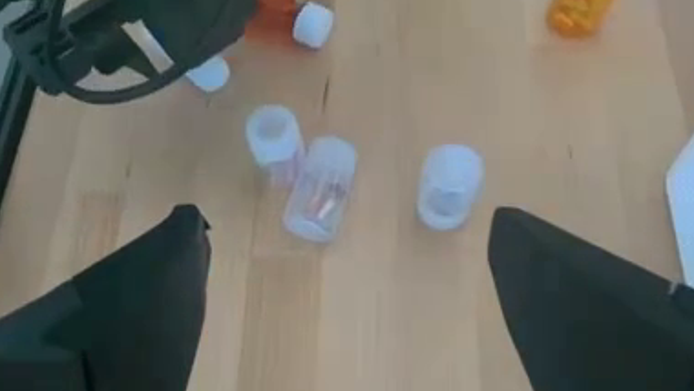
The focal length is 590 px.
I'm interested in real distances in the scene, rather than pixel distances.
Pixel (68, 136) is how far from pixel (369, 134)?
Answer: 8.7in
i need the depth for pixel (623, 150)
Answer: 15.6in
Say the depth of pixel (369, 134).
Answer: 16.2in
What's the range from the camera to pixel (357, 77)?
Answer: 16.9in
Work out which of pixel (515, 390) and pixel (68, 136) is closer to the camera.
Answer: pixel (515, 390)
How far back from the lens is pixel (304, 390)?
Answer: 13.8in
